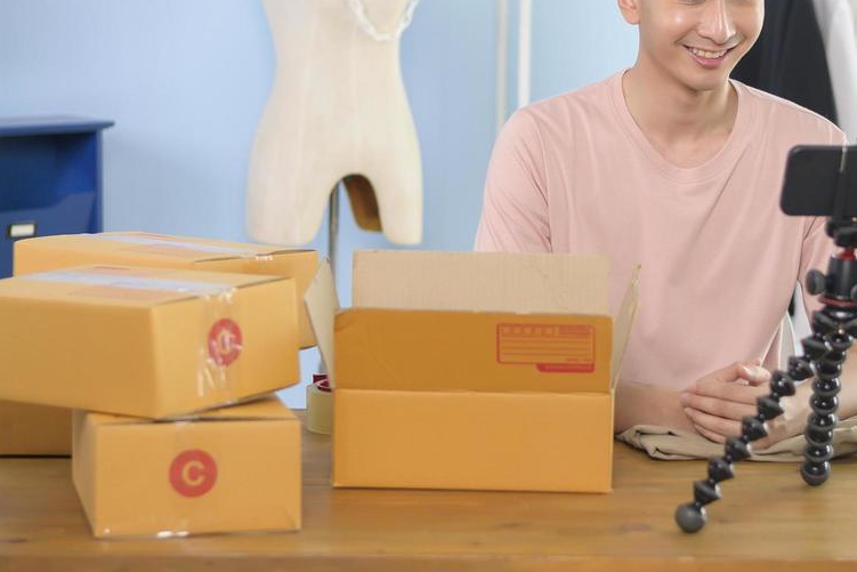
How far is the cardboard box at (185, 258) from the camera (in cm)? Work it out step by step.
Edge pixels: (12, 264), (306, 297)
Actual size ≈ 29.9 cm
Apparent size = √((306 − 12)² + (297 − 264)²) = 296 px
Focal length ≈ 1810 px
Distance = focal length × actual size / apparent size = 1810 × 29.9 / 296 = 182.8 cm
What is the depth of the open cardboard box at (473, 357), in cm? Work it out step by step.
Edge pixels: (330, 369), (613, 367)
Actual size ≈ 26.2 cm
Apparent size = √((613 − 330)² + (369 − 367)²) = 283 px
Distance = focal length × actual size / apparent size = 1810 × 26.2 / 283 = 167.6 cm
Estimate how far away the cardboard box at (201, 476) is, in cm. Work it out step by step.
Edge pixels: (71, 476), (302, 464)
Actual size ≈ 19.8 cm
Apparent size = √((302 − 71)² + (476 − 464)²) = 231 px
Distance = focal length × actual size / apparent size = 1810 × 19.8 / 231 = 155.1 cm
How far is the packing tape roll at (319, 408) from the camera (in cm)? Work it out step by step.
Edge pixels: (320, 374), (319, 435)
Actual size ≈ 6.5 cm
Apparent size = √((320 − 319)² + (435 − 374)²) = 61 px
Distance = focal length × actual size / apparent size = 1810 × 6.5 / 61 = 192.9 cm
